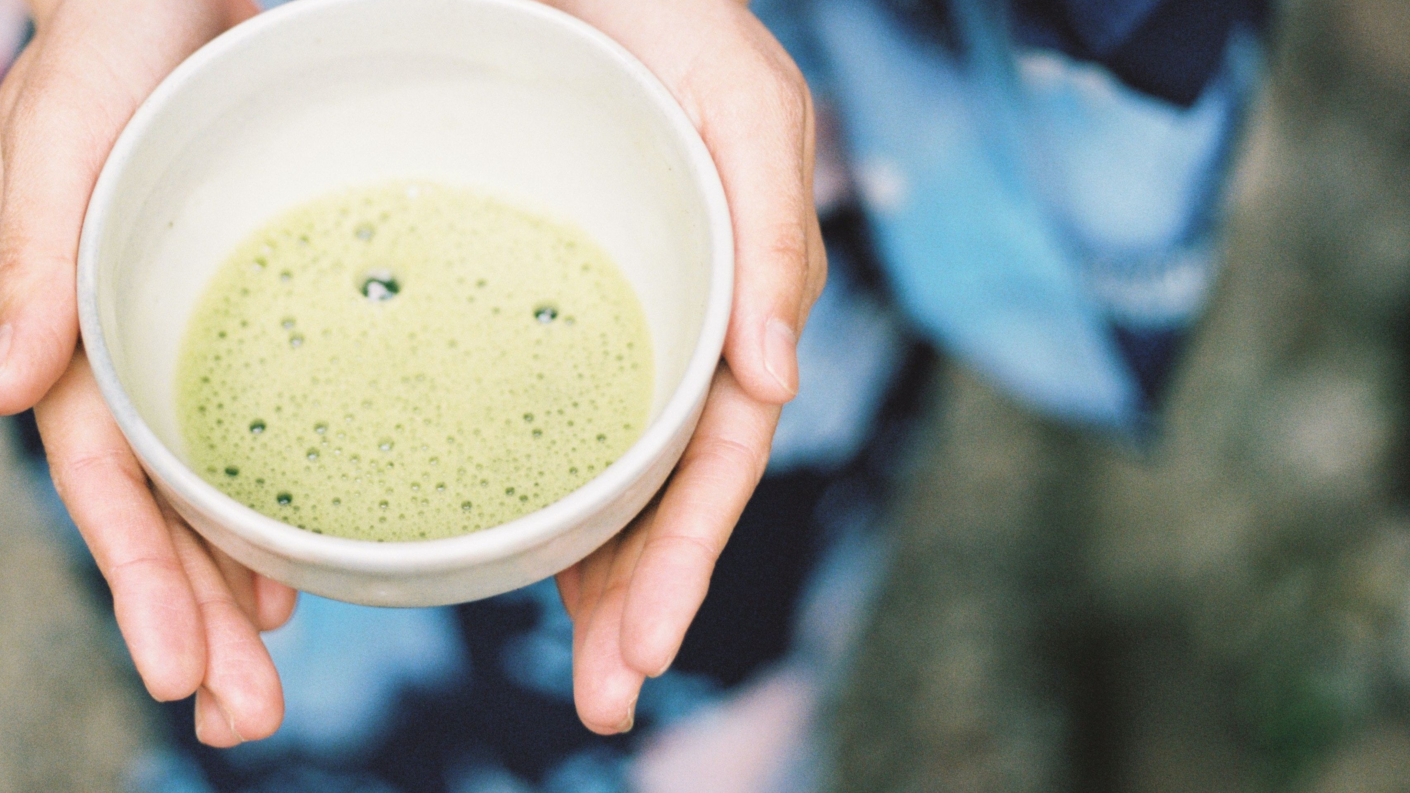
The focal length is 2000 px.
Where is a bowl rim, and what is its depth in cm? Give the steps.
Position in the image: (463, 542)
Opposite edges: (83, 325), (728, 289)
Apparent size = √((728 - 83)² + (325 - 289)²) = 646 px
Real size ≈ 10.9 cm
Distance from the camera = focal length × real size / apparent size = 2000 × 10.9 / 646 = 33.7 cm
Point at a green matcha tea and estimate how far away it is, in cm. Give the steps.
Position in the image: (410, 363)
Opposite edges: (181, 383), (648, 347)
Apparent size = √((648 - 181)² + (383 - 347)²) = 468 px
Real size ≈ 9.4 cm
Distance from the camera = focal length × real size / apparent size = 2000 × 9.4 / 468 = 40.2 cm
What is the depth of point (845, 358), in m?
0.515
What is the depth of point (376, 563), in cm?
32.9
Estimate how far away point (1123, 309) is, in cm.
50.5
